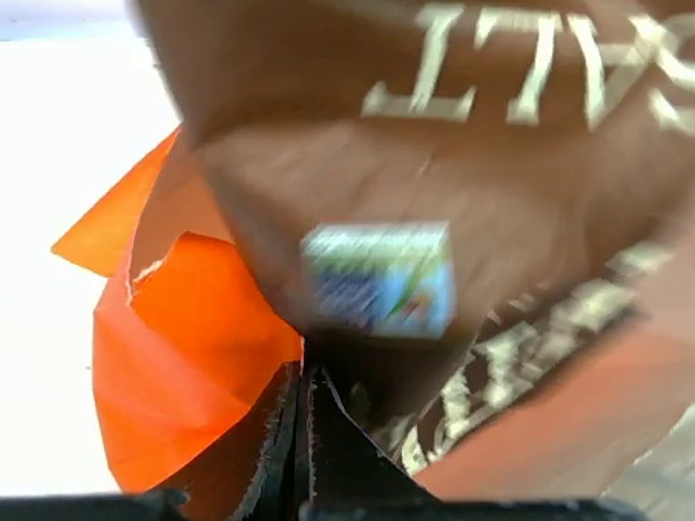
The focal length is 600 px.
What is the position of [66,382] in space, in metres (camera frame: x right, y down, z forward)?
(-0.156, 0.068, 0.326)

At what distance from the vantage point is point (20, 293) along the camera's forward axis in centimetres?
32.8

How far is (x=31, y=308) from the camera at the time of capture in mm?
329

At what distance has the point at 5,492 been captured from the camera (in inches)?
11.86

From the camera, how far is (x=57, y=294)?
0.335 metres

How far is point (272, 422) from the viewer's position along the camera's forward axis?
10.1 cm

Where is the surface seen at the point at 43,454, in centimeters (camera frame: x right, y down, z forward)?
(-16.2, 10.4, 31.3)

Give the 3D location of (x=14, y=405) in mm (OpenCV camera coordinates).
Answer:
(-178, 78, 313)

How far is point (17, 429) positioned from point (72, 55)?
0.748 ft

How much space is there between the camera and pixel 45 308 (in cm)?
33.1

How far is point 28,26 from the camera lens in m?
0.367

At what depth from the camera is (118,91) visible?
38.0cm

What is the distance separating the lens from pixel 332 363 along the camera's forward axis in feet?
0.454

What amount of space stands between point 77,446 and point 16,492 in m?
0.036

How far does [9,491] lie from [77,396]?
5.6cm

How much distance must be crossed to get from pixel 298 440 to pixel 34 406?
0.916 ft

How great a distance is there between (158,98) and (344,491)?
36.5 cm
